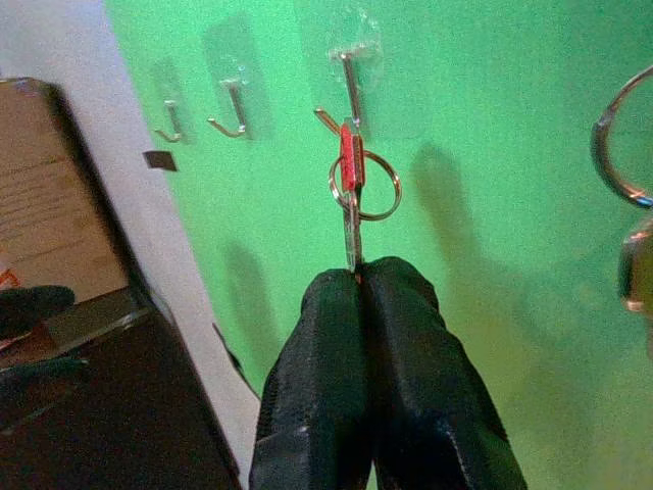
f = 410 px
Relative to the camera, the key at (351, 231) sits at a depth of 0.108 meters.
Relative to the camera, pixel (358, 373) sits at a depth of 0.063 meters.
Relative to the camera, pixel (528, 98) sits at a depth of 0.102 meters.
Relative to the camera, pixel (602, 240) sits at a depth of 0.099 meters.
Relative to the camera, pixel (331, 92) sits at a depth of 0.158 meters.
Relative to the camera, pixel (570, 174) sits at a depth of 0.100 meters.
